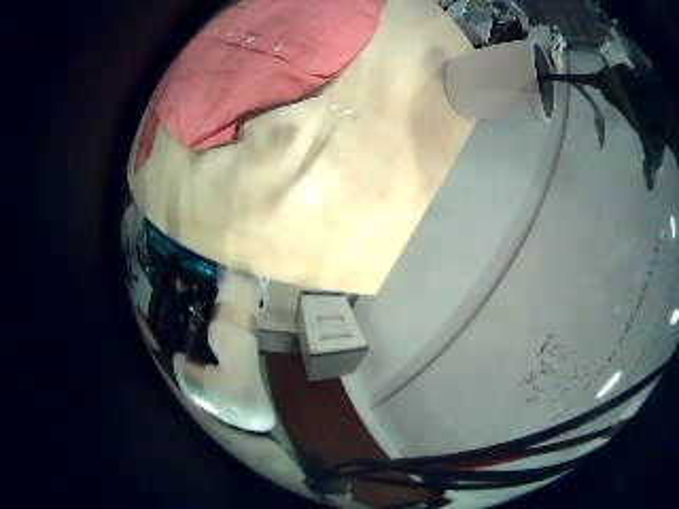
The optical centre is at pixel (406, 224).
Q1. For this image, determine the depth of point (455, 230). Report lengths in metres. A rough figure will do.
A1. It's about 0.82 m away.

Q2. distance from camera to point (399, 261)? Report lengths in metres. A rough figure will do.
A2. It's roughly 1.02 m from the lens.

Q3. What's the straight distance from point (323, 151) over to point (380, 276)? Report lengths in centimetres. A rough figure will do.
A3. I get 33 cm.

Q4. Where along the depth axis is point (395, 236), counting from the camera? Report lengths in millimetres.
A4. Close to 391 mm.

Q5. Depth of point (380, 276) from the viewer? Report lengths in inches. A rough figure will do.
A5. It's 16 in away.

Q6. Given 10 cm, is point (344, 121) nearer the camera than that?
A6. No

